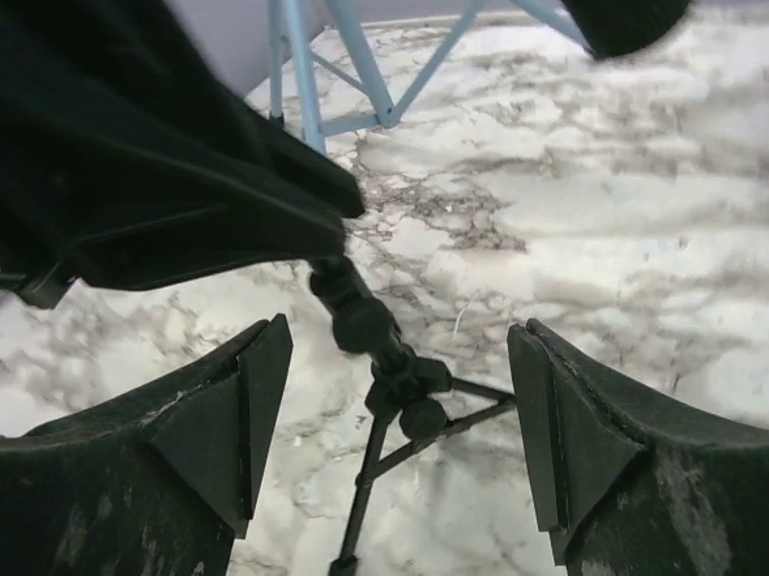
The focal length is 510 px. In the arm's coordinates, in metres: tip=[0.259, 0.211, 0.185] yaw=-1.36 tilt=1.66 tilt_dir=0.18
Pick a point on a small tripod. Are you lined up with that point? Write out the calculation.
Small tripod: pixel (367, 328)
Going straight down, the gripper lands at: (510, 526)
Gap right in the picture: about -0.019 m
Gap up in the picture: about 0.020 m
Picture right, in the arm's axes = (cos(yaw), sin(yaw)) = (cos(-1.36), sin(-1.36)) = (0.209, -0.978)
Picture up, in the arm's axes = (-sin(yaw), cos(yaw)) = (0.978, 0.209)
Move = gap right * picture right + gap up * picture up = -0.019 * (0.209, -0.978) + 0.020 * (0.978, 0.209) = (0.016, 0.023) m
New position = tip + move = (0.259, 0.211) + (0.016, 0.023) = (0.275, 0.234) m
Distance to move = sqrt(0.016^2 + 0.023^2) = 0.028 m
Lined up (within 0.02 m)? 0.028 >= 0.02, so no
